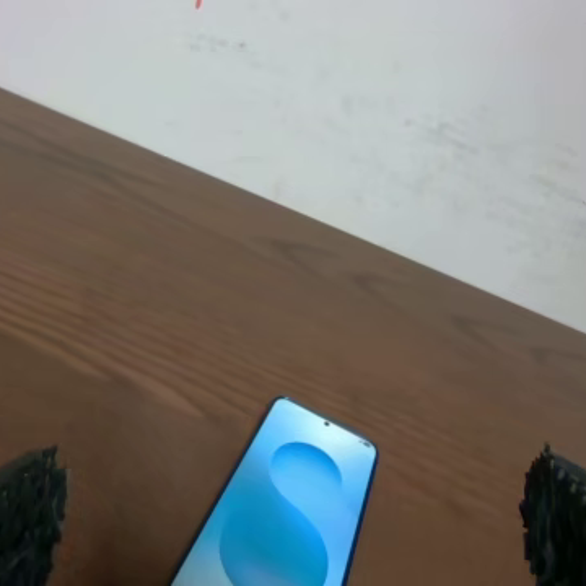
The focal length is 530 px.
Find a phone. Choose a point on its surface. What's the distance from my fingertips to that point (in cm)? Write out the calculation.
Where the fingertips would meet: pixel (293, 481), depth ≈ 9.5 cm
Phone: pixel (279, 531), depth ≈ 26.4 cm
Forward = object depth − fingertip depth = 26.4 − 9.5 = 16.9 cm
Right of the fingertips ≈ -0.9 cm
Down from the fingertips ≈ 8.5 cm
Total distance = √(forward² + right² + down²) = √(16.9² + (-0.9)² + 8.5²) = 18.9 cm
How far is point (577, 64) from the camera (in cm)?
50.8
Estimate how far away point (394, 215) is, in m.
0.603
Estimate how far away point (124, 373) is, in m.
0.319
